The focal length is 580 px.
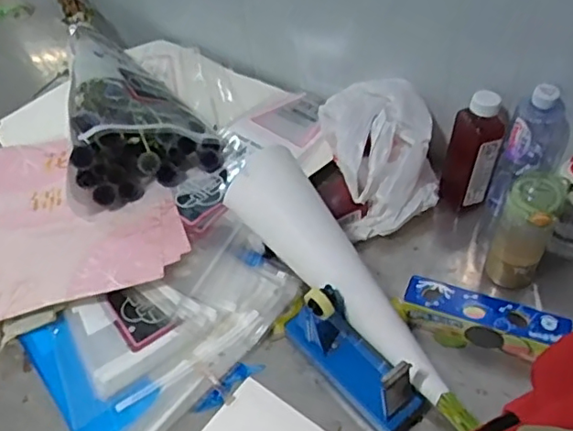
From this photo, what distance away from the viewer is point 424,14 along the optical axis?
89.2cm

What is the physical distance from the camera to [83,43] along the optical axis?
111.6cm

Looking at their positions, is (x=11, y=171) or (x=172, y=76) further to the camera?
(x=172, y=76)

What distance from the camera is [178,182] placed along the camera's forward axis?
3.311ft

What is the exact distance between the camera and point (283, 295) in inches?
33.09

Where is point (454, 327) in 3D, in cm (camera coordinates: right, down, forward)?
(23.1, 15.4, 80.5)

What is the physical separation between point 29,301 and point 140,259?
16.6cm

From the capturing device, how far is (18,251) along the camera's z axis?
0.923 metres

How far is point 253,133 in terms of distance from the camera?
42.29 inches

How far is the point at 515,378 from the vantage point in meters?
0.790

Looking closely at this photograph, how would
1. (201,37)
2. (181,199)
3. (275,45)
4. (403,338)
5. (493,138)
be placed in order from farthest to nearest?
(201,37) → (275,45) → (181,199) → (493,138) → (403,338)

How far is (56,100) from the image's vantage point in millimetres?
1150

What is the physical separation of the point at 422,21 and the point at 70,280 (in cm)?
66.7

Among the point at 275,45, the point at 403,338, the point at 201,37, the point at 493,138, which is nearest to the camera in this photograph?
the point at 403,338

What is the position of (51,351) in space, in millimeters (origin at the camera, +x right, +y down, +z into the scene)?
(-328, 190, 816)

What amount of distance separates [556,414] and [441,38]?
28.86 inches

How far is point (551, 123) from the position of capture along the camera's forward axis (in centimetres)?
79.9

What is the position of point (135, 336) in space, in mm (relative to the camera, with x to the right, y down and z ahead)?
(-217, 173, 838)

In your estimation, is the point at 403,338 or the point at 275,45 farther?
the point at 275,45

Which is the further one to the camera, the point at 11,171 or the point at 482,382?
the point at 11,171

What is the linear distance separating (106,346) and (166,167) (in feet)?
1.050

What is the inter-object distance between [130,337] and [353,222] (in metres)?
0.379

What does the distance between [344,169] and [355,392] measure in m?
0.343
